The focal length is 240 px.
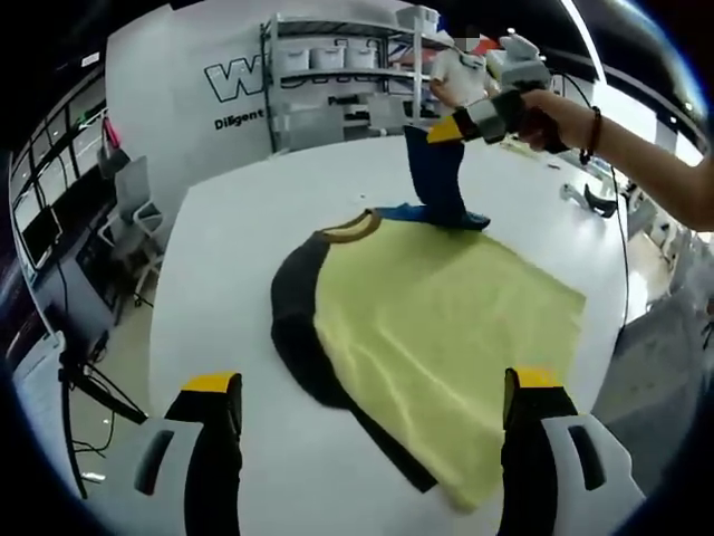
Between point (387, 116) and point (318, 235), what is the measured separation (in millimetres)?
2216

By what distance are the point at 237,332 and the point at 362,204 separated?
356mm

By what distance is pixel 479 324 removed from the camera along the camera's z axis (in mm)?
261

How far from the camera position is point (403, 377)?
0.215m

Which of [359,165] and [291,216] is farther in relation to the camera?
[359,165]

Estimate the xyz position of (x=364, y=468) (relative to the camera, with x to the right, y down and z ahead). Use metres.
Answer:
(0.002, 0.176, 0.153)

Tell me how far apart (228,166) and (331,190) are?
84.55 inches

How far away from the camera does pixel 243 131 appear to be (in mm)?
1926

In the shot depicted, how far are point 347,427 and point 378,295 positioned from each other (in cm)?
16.8

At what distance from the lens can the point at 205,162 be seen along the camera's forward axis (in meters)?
1.845

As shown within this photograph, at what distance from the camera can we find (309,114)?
1.625 metres

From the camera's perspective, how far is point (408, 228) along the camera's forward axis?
16.44 inches

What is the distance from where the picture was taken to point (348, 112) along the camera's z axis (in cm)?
216.9

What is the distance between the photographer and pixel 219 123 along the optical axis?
5.667 ft

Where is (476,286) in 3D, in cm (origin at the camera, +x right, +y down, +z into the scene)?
(16.3, 2.6, 30.9)

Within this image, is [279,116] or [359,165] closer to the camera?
[359,165]

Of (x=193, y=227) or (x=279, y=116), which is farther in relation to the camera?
(x=279, y=116)

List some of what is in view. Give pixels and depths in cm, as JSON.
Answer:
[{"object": "white desk", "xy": [223, 256], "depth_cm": 38.1}, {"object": "garment", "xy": [430, 335], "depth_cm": 25.6}, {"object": "blue sleeve", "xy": [437, 178], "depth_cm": 31.3}]
